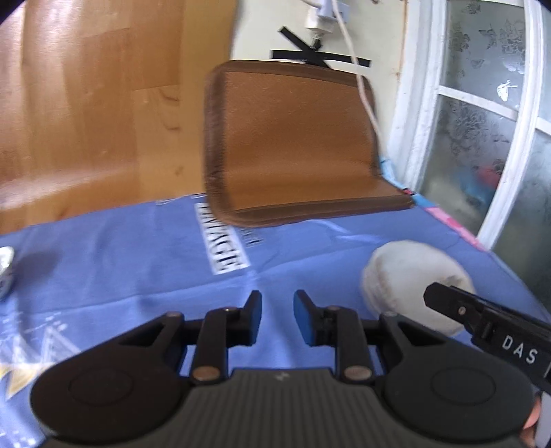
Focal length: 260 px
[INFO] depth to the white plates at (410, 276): 9.3 in
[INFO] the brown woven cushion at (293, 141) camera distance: 17.7 in
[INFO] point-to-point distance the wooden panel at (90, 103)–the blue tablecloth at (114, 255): 11.1 in
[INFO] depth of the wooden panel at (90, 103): 11.8 in
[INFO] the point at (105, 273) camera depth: 9.1 in
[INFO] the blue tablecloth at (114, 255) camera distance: 10.2 in
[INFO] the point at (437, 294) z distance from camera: 5.7 in
